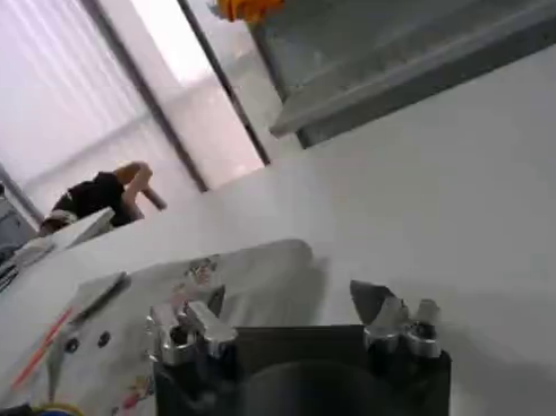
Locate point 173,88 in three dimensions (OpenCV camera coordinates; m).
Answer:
(-0.495, -0.566, 1.793)

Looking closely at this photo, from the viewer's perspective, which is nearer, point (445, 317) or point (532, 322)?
point (532, 322)

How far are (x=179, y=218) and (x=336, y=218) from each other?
32.3 centimetres

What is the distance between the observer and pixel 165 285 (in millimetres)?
400

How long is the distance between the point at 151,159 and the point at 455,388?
2057 mm

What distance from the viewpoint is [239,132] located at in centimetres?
181.8

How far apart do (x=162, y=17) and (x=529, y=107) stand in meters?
1.649

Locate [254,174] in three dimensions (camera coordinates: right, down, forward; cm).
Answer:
(-3.8, -5.3, 60.2)

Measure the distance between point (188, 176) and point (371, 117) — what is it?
3.495 ft

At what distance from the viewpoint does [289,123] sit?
1.105m

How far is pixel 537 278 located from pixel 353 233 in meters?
0.145

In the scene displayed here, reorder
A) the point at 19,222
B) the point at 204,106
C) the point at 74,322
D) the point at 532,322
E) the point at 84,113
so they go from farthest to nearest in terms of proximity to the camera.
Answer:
the point at 19,222 > the point at 84,113 > the point at 204,106 > the point at 74,322 > the point at 532,322

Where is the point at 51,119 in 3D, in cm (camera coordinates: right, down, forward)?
(-123.8, -48.4, 205.3)

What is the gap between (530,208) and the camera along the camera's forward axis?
24.3 cm

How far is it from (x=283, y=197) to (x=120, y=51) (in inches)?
65.42

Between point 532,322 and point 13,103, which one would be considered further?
point 13,103

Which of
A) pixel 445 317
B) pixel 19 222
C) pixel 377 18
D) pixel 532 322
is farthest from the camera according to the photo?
pixel 19 222

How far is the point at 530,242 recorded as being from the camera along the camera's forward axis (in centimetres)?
21.9

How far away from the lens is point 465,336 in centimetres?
18.8

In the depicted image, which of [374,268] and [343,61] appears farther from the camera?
[343,61]

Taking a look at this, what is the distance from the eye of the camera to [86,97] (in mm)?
1942

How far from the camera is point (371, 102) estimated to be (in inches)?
53.83

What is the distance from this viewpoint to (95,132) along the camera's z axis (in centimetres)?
203.6
